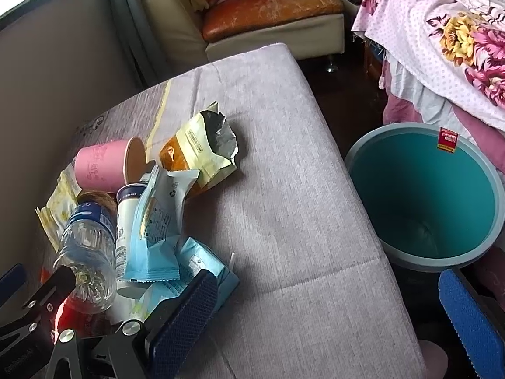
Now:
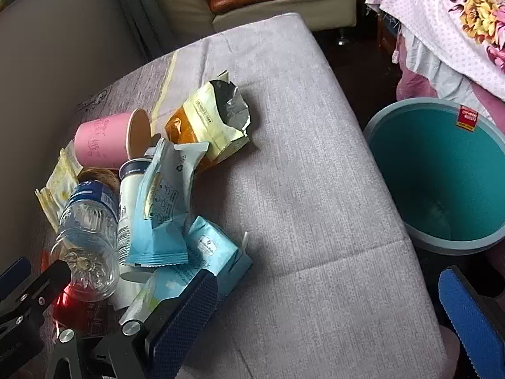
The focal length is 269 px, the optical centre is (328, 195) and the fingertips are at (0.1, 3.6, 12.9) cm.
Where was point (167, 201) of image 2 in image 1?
[161, 224]
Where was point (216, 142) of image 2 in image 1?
[206, 170]
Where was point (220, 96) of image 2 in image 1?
[210, 126]
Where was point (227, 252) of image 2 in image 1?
[215, 270]
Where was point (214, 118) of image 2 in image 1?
[204, 147]
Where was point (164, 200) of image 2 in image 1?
[158, 222]
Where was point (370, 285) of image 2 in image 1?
[349, 301]
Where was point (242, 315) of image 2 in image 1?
[230, 330]
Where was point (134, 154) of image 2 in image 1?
[130, 179]
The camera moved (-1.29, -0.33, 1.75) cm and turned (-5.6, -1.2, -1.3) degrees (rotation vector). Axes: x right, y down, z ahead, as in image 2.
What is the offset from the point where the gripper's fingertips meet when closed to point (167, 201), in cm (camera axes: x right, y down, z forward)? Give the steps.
Match in image 1: (161, 224)
Lens distortion: too large to triangulate
Depth by eye ≈ 18.9 cm
Right of the camera ≈ -12.9 cm
Down from the camera ≈ 0.5 cm
From the fingertips = (right, down, depth) − fingertips = (-12.9, 0.5, 18.9) − (0.1, 3.6, 12.9) = (-13.0, -3.1, 6.0) cm
Between the fingers? no
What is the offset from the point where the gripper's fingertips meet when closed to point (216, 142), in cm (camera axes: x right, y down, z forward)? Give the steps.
Match in image 1: (206, 170)
Lens distortion: small
With the camera's turn undone = (206, 170) rotated by (5.6, 1.2, 1.3) degrees = (212, 141)
Shift in x = 212 − 216 = -4 px, too small to triangulate
Depth by eye ≈ 24.2 cm
Right of the camera ≈ -10.8 cm
Down from the camera ≈ -5.1 cm
From the fingertips = (right, down, depth) − fingertips = (-10.8, -5.1, 24.2) − (0.1, 3.6, 12.9) = (-10.9, -8.7, 11.3) cm
Between the fingers? no
